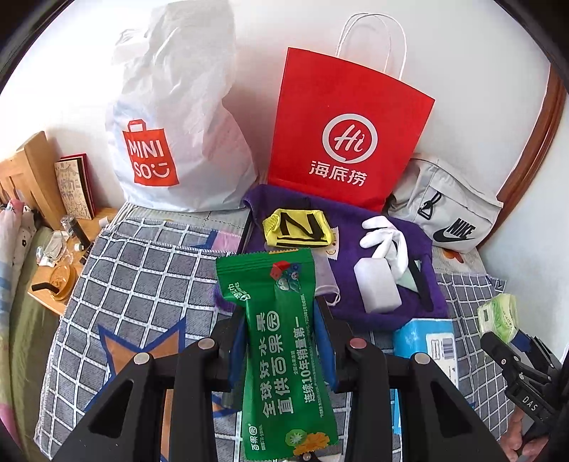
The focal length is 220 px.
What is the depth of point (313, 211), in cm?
35.9
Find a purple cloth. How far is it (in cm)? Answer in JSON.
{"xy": [408, 309], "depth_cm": 29.8}
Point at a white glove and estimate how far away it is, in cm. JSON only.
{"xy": [387, 242], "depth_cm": 32.3}
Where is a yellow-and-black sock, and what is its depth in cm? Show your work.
Position in the image: (298, 227)
Opposite edges: (262, 228), (330, 229)
Apparent size = √((330 - 262)² + (229 - 228)²) = 68 px
Physical size ≈ 10.2 cm
Depth = focal length × physical size / apparent size = 220 × 10.2 / 68 = 33.0 cm
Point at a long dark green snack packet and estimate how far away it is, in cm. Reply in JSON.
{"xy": [280, 337], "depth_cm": 9.3}
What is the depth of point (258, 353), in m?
0.089
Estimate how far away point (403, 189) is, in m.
0.375
